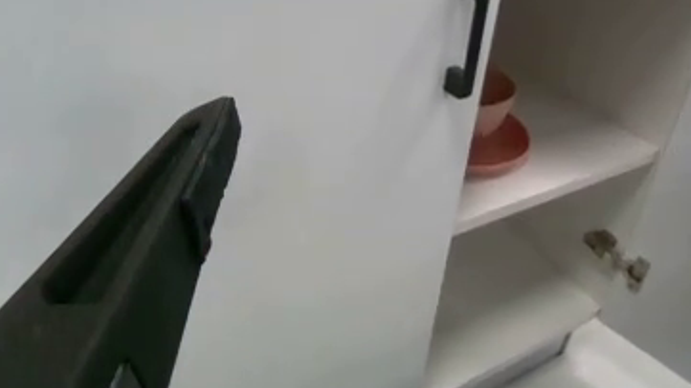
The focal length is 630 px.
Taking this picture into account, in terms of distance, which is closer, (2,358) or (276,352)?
(2,358)

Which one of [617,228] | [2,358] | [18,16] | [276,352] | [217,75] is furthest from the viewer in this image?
[617,228]

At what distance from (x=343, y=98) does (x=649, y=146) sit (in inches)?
21.10

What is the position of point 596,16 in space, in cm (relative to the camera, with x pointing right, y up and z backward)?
(34.0, 24.1, -80.5)

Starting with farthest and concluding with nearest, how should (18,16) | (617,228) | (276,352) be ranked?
(617,228), (276,352), (18,16)

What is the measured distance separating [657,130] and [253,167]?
23.09 inches

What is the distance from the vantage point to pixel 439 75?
1.481 feet

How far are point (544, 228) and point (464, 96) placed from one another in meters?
0.583

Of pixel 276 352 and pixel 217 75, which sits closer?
pixel 217 75

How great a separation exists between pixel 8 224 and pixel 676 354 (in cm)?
83.3

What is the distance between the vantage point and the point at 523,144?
0.710 m

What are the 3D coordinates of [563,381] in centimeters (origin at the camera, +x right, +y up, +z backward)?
(34.1, -29.2, -96.2)

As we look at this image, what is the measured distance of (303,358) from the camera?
0.545 metres

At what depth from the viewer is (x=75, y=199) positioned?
14.60 inches

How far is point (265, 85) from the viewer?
1.265 feet

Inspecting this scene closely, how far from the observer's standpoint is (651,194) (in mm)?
803

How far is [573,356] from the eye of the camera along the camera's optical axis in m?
1.001

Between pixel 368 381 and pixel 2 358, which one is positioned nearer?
pixel 2 358

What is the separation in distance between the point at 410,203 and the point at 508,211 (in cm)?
17.5

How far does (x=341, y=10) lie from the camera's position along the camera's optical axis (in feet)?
1.255

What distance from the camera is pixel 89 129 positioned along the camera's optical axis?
352 millimetres

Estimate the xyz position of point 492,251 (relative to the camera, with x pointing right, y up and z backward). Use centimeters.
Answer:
(23.7, -9.2, -98.8)

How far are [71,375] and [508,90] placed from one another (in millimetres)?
688
